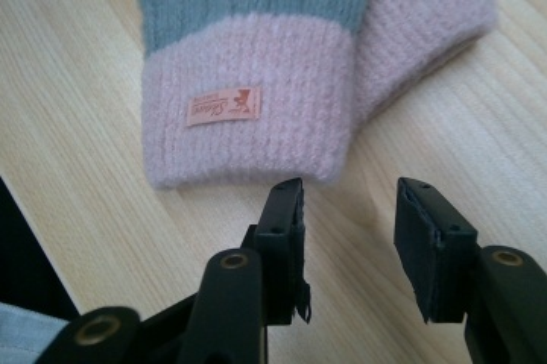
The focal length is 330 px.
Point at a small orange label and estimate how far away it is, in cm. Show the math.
Pixel: (231, 103)
Opposite edges: (222, 89), (225, 121)
Size in the image = sqrt((225 - 222)^2 + (121 - 89)^2) = 32 px
Physical size ≈ 1.1 cm
Distance = focal length * physical size / size in the image = 330 * 1.1 / 32 = 11.3 cm
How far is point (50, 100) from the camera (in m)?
0.14
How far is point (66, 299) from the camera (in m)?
0.14
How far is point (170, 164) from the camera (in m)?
0.12
